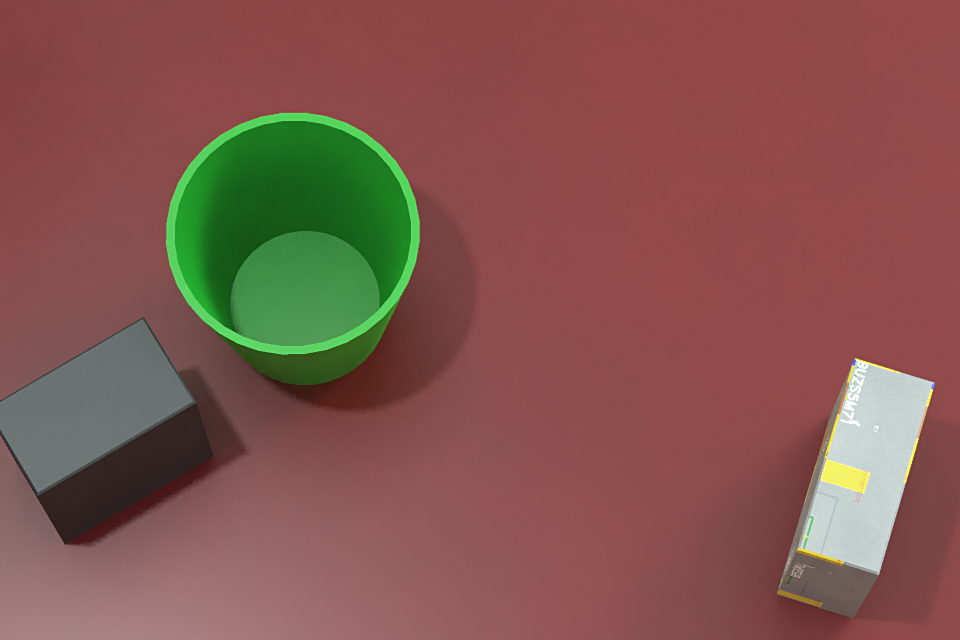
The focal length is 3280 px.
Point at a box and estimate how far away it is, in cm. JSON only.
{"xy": [856, 488], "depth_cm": 114.0}
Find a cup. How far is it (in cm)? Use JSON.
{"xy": [294, 243], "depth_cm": 124.5}
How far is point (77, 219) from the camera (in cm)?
125.1
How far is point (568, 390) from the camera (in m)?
1.233
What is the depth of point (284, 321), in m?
1.236
